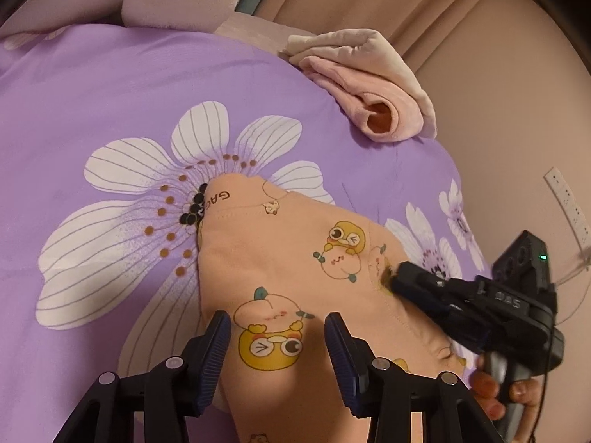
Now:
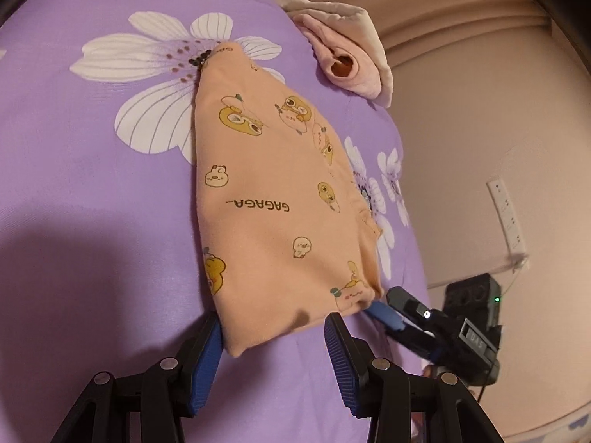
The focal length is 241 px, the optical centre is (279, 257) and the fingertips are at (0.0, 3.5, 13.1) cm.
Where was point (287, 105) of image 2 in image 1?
[333, 240]
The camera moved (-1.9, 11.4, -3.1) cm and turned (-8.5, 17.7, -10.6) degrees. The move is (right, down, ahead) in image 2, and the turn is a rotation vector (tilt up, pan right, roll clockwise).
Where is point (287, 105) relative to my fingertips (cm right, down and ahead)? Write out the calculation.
Match in image 1: (333, 240)
Lens distortion: too large to triangulate
Depth ≈ 20.5 cm
Right of the camera ≈ 0.9 cm
Down from the camera ≈ -15.1 cm
Offset = (right, down, depth) - fingertips = (0.9, -15.1, 20.5) - (0.0, 3.5, 13.1) = (0.9, -18.6, 7.4) cm
Between the fingers? no
